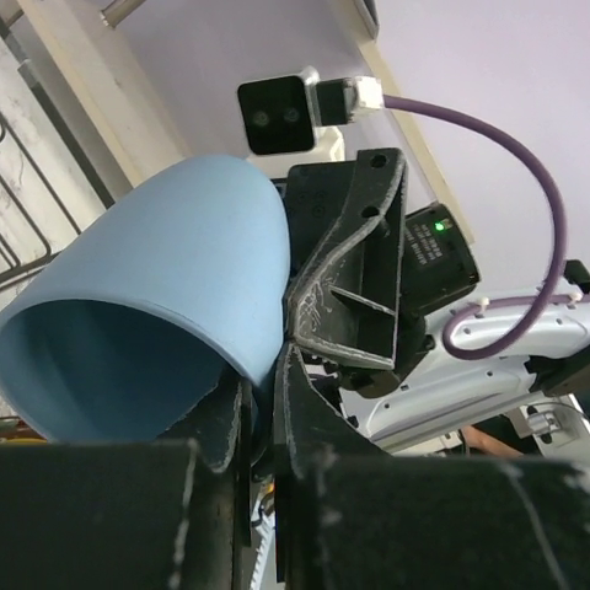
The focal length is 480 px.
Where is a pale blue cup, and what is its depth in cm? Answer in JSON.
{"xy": [166, 294], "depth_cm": 10.9}
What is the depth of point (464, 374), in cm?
49.1
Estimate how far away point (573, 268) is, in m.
0.444
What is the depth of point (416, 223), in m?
0.293
